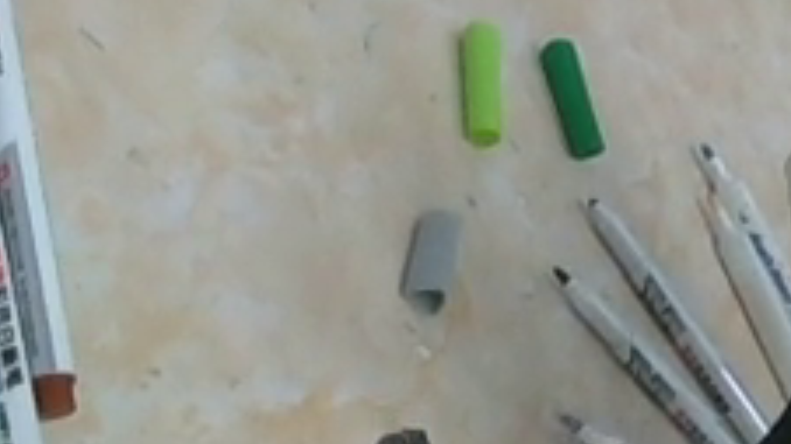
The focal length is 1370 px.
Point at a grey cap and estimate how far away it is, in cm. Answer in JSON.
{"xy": [435, 260], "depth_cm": 38.7}
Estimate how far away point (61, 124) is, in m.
0.316
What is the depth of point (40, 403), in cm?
27.9
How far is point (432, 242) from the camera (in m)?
0.390
